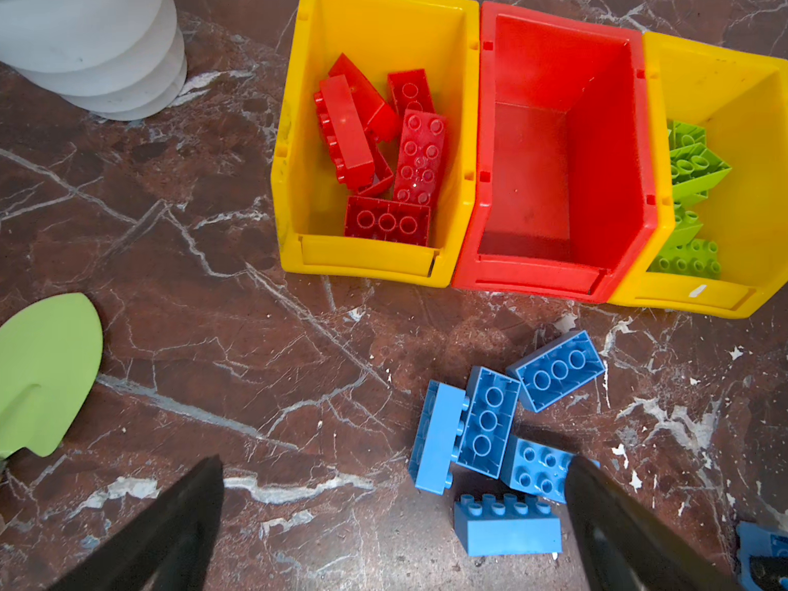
The correct sideways move for the gripper to line up with the blue lego near [513, 528] is to the right.
Horizontally, the gripper falls on this side of the red container near [564, 220] in the photo: left
Moving the yellow bin near [396, 30] over to the red container near [564, 220] requires a horizontal shift in the frame to the right.
Sliding the yellow bin near [396, 30] over to the red container near [564, 220] would move it in the image in this vertical direction: down.
The vertical direction in the picture that takes the red container near [564, 220] to the blue lego near [513, 528] is down.
